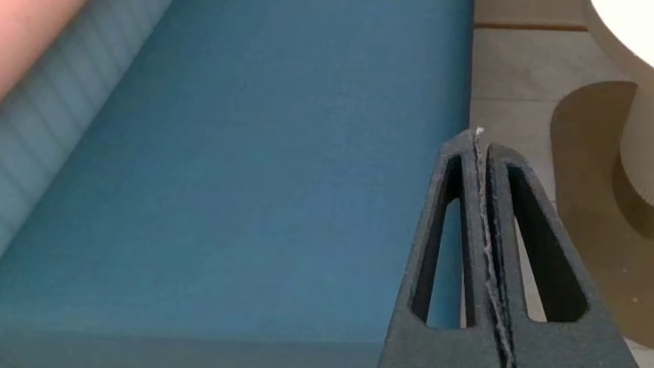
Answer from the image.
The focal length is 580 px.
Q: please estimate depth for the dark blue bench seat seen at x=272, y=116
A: 77.7 cm
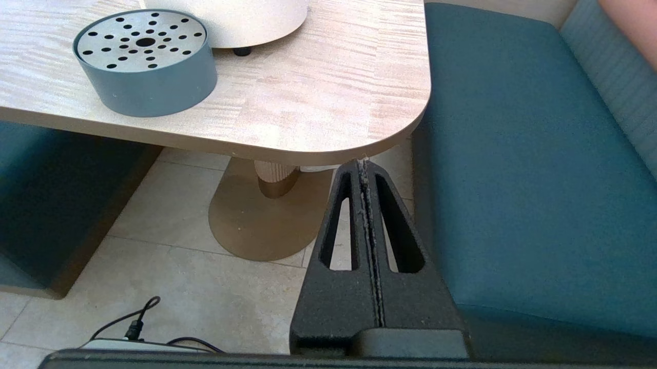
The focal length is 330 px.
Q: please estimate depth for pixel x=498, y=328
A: 60.2 cm
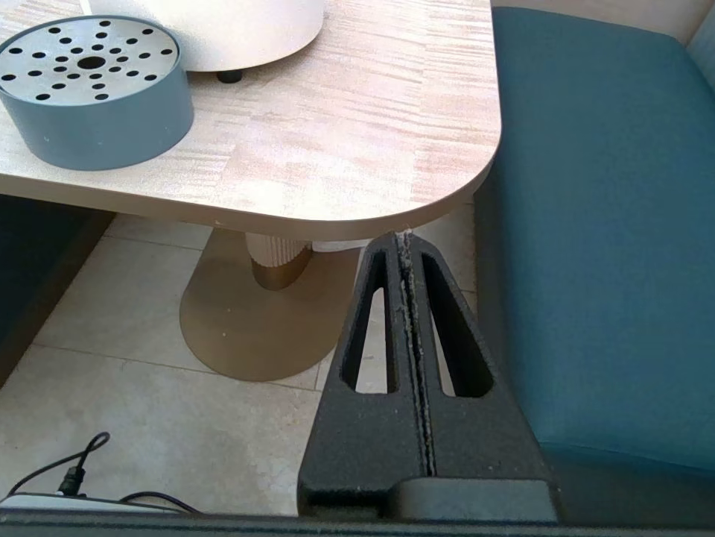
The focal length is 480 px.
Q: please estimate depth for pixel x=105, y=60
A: 33.0 cm
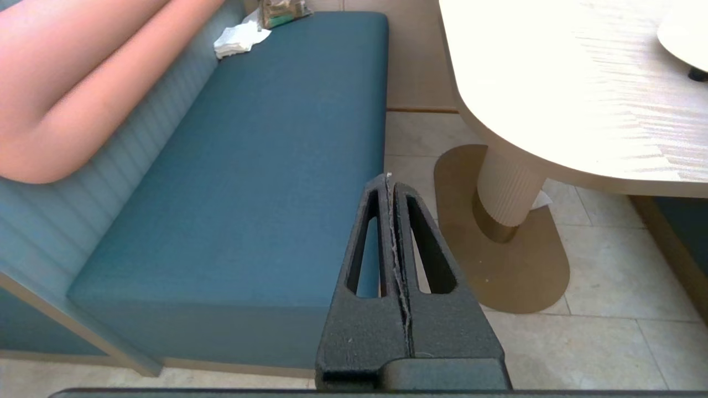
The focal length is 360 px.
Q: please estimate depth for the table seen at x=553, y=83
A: 43.4 cm
